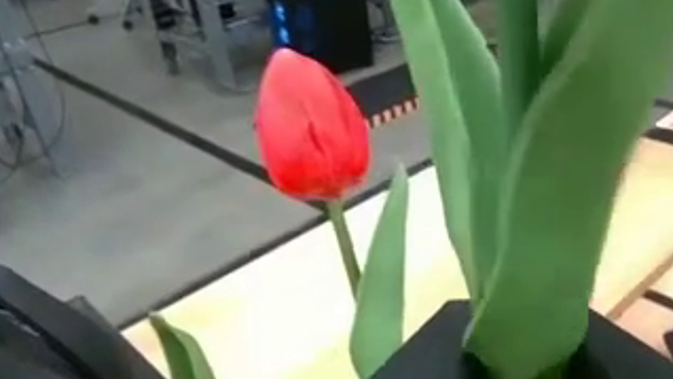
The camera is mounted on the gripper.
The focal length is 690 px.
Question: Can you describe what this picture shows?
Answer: A red tulip and broad green leaves stand in front of a pale tabletop, with a grey floor and blurry furniture in the background.

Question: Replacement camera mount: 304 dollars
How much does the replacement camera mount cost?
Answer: The replacement camera mount costs 304 dollars.

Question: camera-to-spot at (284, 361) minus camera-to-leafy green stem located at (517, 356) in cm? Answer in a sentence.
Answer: The difference in camera distance, the spot at (284, 361) minus the leafy green stem located at (517, 356), is 26.9cm.

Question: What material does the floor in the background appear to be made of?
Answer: The floor appears to be made of smooth concrete.

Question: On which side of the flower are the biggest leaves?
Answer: The biggest leaves are to the right of the flower.

